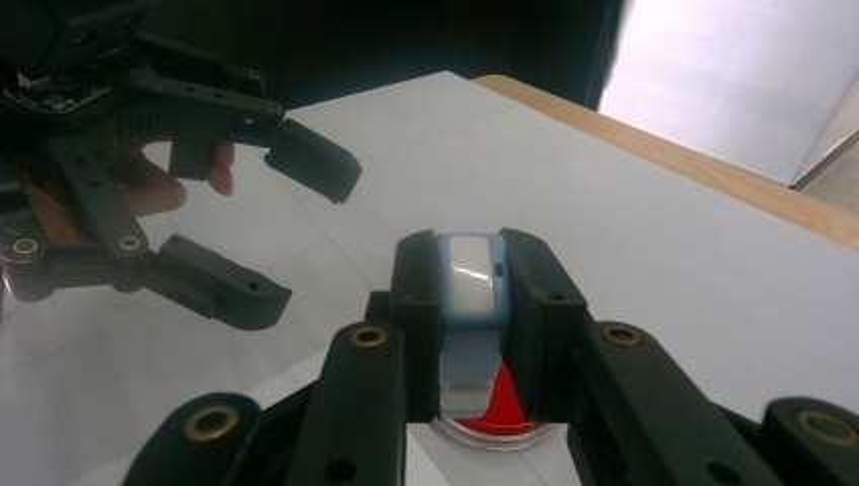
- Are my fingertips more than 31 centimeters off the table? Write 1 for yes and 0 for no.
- 0
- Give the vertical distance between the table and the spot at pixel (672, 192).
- ~0.0 centimeters
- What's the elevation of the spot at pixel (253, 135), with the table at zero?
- ~12.2 centimeters
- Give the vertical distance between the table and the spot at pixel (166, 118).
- ~13.5 centimeters
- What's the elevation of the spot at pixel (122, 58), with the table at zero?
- ~15.6 centimeters
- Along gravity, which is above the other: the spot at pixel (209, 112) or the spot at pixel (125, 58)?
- the spot at pixel (125, 58)
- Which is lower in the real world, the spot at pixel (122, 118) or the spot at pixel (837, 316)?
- the spot at pixel (837, 316)
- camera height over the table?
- ~20.5 centimeters
